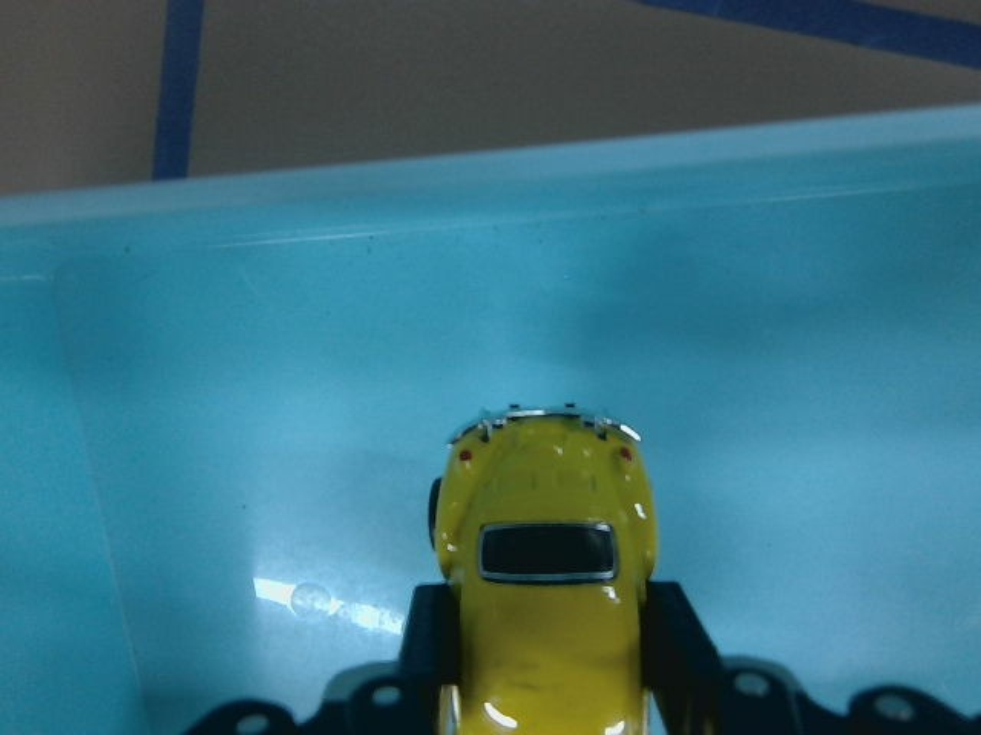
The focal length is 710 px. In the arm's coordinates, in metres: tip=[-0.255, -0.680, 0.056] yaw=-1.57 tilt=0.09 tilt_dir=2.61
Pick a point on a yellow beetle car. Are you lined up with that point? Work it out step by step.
Yellow beetle car: pixel (543, 597)
Where the gripper would land: (546, 625)
Error right in the image ≈ -0.001 m
Error up in the image ≈ 0.018 m
Image right, in the arm's axes = (cos(yaw), sin(yaw)) = (cos(-1.57), sin(-1.57)) = (0.001, -1.000)
Image up, in the arm's axes = (-sin(yaw), cos(yaw)) = (1.000, 0.001)
Move = error right · image right + error up · image up = -0.001 · (0.001, -1.000) + 0.018 · (1.000, 0.001) = (0.018, 0.001) m
Target = tip + move = (-0.255, -0.680) + (0.018, 0.001) = (-0.237, -0.679) m
Distance to move = √(0.018² + 0.001²) = 0.018 m
Lined up (within 0.02 m)? 0.018 < 0.02, so yes
